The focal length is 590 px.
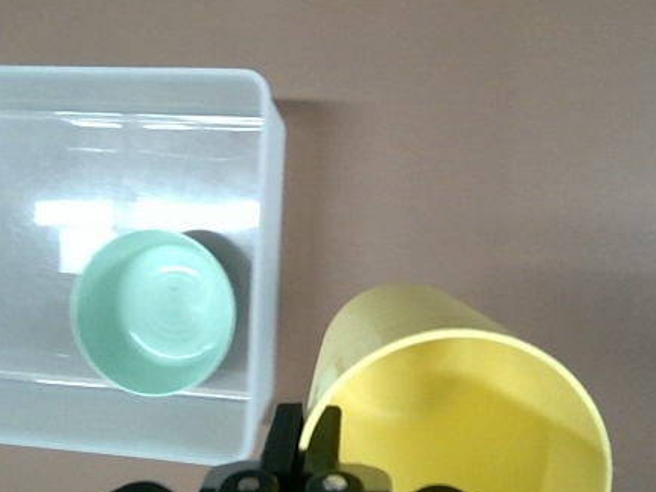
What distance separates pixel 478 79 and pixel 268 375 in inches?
10.53

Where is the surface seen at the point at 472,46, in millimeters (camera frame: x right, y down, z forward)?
(107, -147, 429)

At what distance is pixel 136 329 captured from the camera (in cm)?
47.1

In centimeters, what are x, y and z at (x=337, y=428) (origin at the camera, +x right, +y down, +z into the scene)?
(0.2, 4.6, 15.0)

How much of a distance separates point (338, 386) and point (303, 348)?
1.039 feet

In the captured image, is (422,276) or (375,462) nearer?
(375,462)

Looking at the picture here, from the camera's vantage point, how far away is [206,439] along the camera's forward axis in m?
0.401

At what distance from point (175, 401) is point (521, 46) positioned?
1.229ft

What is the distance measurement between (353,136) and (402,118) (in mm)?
39

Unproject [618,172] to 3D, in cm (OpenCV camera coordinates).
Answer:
(21.0, -5.3, 41.9)

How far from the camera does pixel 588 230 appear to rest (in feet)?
1.388

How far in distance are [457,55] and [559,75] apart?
7.5 cm

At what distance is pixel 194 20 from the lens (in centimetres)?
45.4

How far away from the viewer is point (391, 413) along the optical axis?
21.9 cm

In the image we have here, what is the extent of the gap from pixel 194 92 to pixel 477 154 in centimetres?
20.6

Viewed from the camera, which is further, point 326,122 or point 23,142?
point 23,142

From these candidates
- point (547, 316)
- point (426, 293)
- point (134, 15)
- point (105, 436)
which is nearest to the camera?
point (426, 293)

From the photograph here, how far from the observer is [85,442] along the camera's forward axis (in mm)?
379

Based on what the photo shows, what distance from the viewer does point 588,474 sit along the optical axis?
0.149 m

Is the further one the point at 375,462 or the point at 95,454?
the point at 95,454

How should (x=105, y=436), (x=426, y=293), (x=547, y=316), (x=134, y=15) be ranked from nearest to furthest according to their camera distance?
(x=426, y=293), (x=105, y=436), (x=547, y=316), (x=134, y=15)

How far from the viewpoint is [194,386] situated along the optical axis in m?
0.440

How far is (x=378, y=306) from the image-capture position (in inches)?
7.36
